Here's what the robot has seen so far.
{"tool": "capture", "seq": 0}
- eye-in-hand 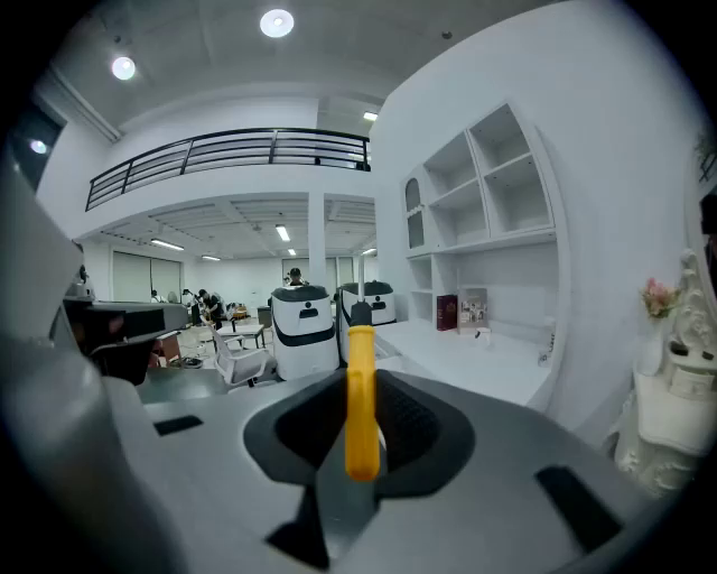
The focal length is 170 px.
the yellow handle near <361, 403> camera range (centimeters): 10
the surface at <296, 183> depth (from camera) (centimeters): 217
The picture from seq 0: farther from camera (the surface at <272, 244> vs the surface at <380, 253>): surface at <272, 244>
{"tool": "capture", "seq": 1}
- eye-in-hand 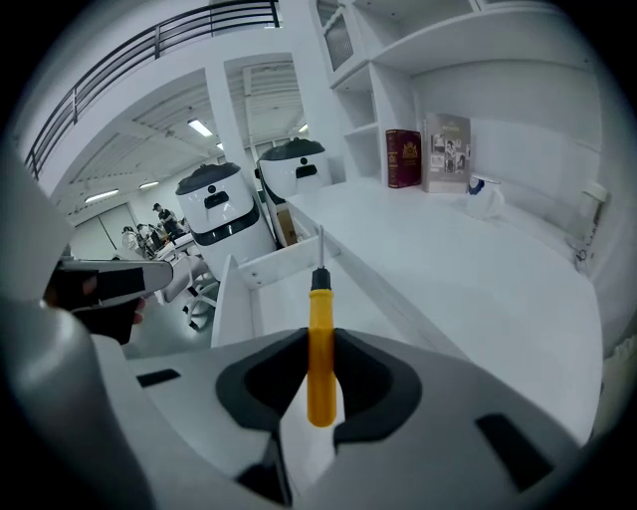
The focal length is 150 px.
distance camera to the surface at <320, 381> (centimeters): 9
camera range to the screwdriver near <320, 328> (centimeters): 10
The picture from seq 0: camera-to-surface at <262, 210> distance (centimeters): 312
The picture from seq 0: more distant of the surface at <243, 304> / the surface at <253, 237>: surface at <243, 304>
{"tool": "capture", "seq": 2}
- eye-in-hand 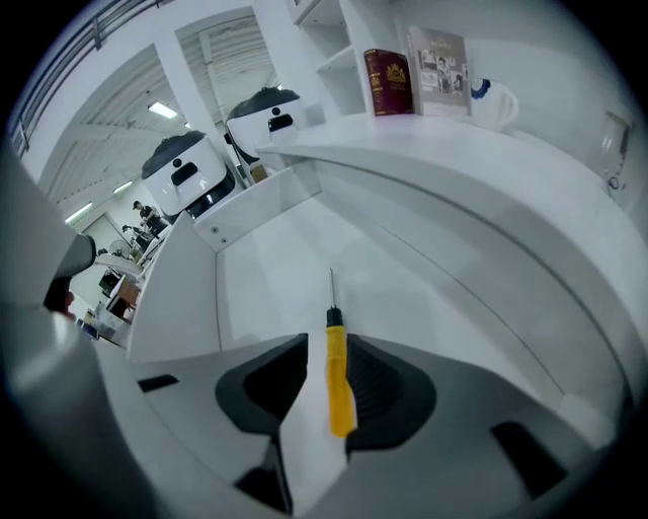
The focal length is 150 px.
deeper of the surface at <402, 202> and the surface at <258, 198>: surface at <258, 198>
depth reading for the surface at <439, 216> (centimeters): 13
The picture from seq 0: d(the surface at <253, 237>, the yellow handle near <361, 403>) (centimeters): 533
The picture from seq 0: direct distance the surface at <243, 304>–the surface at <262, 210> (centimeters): 349
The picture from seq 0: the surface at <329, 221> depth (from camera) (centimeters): 378
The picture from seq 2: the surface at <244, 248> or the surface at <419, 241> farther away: surface at <244, 248>
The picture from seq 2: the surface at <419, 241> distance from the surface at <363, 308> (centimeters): 11
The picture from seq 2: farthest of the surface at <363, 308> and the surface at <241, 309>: surface at <241, 309>
